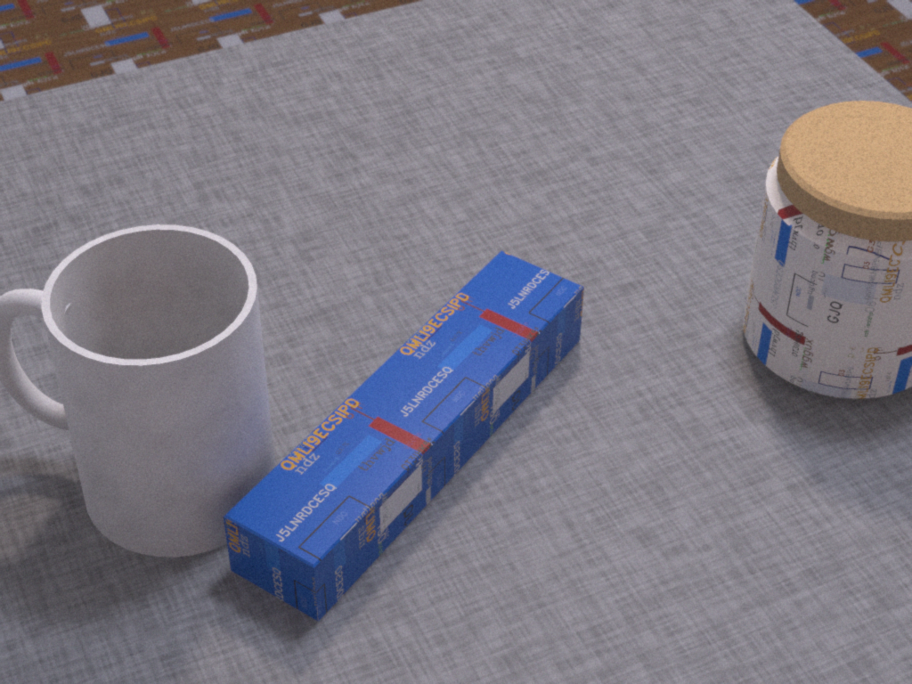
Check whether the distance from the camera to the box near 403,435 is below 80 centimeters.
yep
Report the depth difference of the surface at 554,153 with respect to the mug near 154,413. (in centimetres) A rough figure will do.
about 25 centimeters
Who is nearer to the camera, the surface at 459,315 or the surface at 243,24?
the surface at 459,315
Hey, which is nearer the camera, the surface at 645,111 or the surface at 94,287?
the surface at 94,287
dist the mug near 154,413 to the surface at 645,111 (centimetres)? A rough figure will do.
about 38 centimeters
